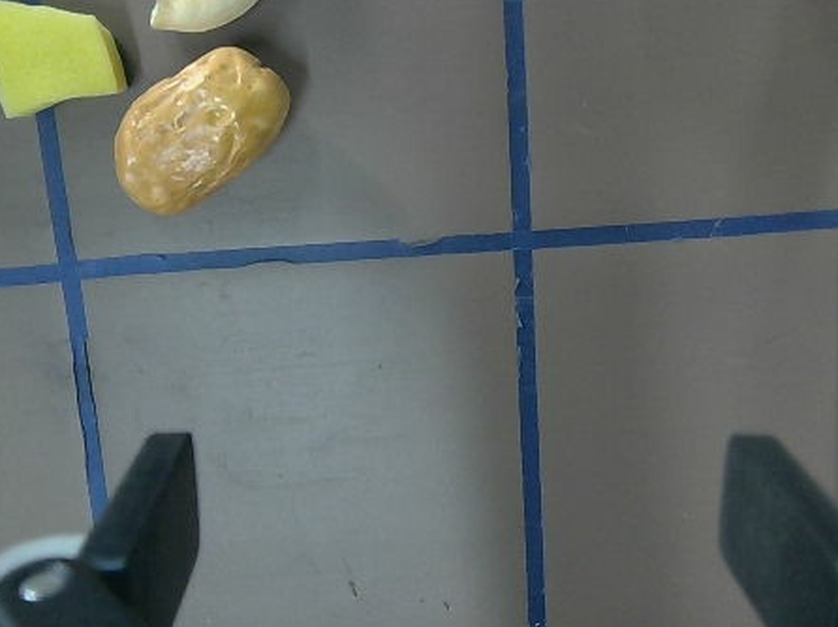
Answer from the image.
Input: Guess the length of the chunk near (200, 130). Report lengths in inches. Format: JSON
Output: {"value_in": 3.6}
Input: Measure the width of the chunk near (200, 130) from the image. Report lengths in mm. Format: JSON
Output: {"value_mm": 54}
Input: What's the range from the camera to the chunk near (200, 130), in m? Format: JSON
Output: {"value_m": 0.398}
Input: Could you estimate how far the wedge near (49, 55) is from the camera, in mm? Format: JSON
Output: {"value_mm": 414}
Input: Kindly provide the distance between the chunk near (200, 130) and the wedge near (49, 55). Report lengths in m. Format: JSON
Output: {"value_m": 0.086}
